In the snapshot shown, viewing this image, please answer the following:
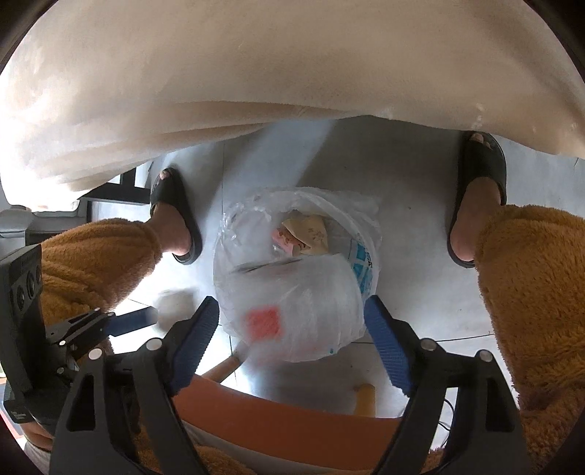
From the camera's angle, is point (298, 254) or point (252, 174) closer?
point (298, 254)

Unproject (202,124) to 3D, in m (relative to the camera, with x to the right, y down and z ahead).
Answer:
(-0.057, -0.077, 0.125)

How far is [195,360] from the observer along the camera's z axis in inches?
3.17

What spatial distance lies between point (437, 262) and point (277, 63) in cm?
41.4

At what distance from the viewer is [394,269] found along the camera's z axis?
386 mm

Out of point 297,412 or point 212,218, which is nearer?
point 297,412

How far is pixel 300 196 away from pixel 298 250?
129 mm

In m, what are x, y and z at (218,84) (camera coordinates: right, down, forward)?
(-0.034, -0.076, 0.084)

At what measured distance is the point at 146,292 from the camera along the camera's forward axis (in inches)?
25.27

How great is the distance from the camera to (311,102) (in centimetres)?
10.3

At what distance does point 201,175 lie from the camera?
52.7cm

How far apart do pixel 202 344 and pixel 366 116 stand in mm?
461

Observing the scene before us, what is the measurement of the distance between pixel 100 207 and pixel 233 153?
0.78m

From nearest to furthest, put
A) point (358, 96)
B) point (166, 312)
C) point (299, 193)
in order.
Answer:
point (358, 96)
point (299, 193)
point (166, 312)

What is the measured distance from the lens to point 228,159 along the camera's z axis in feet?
1.63

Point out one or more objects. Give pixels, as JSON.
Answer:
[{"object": "blurred white plastic bag", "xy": [293, 311]}]

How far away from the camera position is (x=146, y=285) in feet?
2.10

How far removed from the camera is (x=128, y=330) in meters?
0.16
